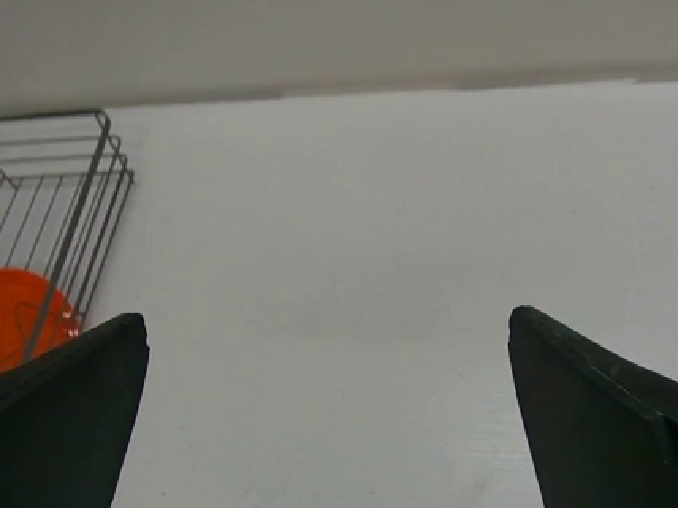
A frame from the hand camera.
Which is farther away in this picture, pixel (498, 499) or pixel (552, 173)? pixel (552, 173)
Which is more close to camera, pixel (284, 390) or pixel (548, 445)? pixel (548, 445)
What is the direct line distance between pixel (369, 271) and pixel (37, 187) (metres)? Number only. 0.467
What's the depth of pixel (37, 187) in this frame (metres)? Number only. 0.813
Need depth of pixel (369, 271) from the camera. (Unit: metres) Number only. 0.648
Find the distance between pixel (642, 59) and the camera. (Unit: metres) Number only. 0.656
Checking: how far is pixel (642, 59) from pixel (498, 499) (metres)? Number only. 0.475
